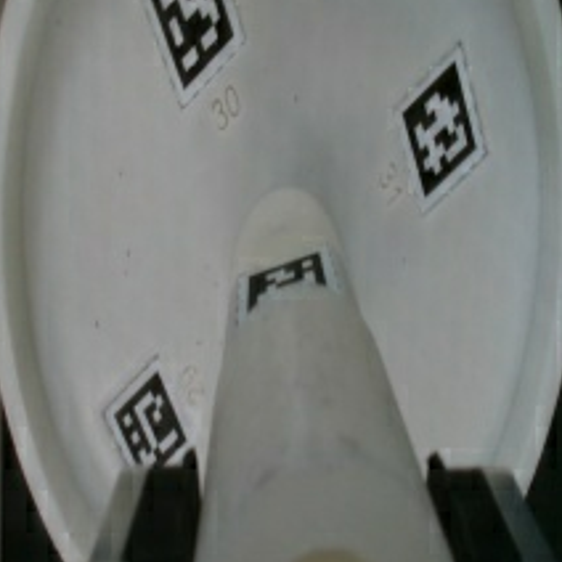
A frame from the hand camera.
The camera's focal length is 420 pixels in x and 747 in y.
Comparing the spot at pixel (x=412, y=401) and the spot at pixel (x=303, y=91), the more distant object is the spot at pixel (x=412, y=401).
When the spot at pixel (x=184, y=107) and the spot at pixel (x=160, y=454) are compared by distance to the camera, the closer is the spot at pixel (x=184, y=107).
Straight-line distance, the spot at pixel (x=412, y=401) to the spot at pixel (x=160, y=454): 98mm.
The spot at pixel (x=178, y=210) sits 147mm from the camera.
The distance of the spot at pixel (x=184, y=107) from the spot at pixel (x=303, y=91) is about 40mm.
